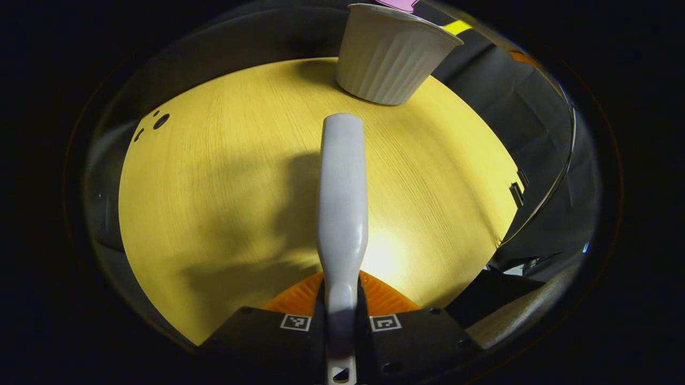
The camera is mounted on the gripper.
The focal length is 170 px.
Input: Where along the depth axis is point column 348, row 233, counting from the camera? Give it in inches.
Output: About 3.6 inches from the camera.
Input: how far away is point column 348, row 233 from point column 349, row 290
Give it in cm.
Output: Around 4.0 centimeters.
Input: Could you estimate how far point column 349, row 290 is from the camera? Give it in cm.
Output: Maybe 8.7 centimeters.
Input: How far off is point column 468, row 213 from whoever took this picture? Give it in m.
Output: It's 0.197 meters away.
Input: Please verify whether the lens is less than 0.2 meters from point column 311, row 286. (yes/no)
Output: yes
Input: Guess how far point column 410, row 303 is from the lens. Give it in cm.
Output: Point column 410, row 303 sits about 7.9 centimeters away.
